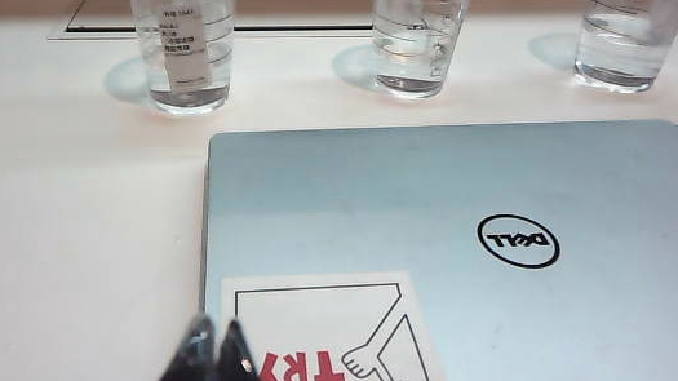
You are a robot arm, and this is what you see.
**Give the along-axis distance from the fingertip plane to the laptop. Reply in plain English.**
In the gripper's forward direction, the gap from the tips to the laptop measures 17.9 centimeters.

**Exercise: find the lateral displacement from the fingertips to the laptop. Reply in plain English.**
The lateral shift required before the jaws line up with the laptop is 14.3 centimeters to the right.

